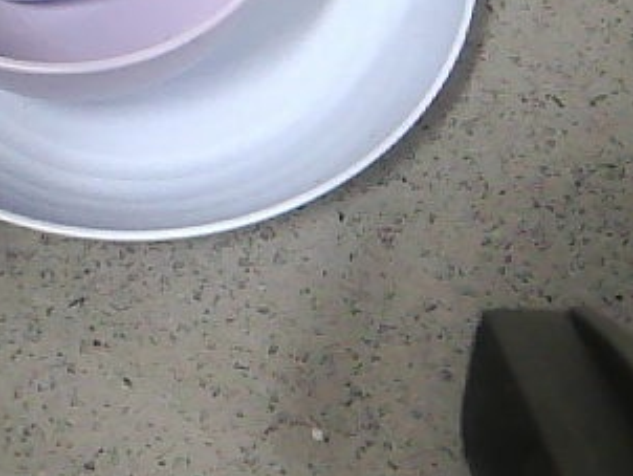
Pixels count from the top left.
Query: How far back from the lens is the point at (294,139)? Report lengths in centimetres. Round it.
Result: 33
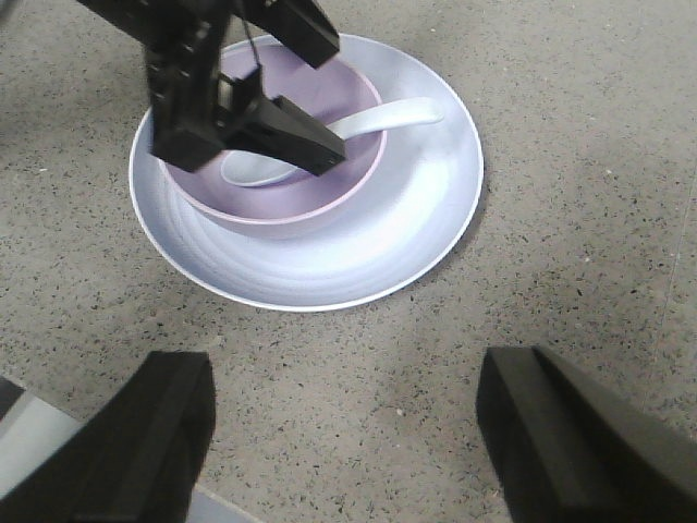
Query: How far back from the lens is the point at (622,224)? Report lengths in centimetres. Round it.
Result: 36
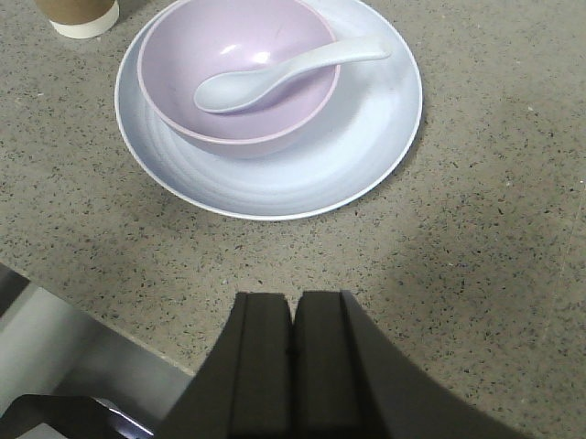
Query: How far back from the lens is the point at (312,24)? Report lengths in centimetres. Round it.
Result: 33
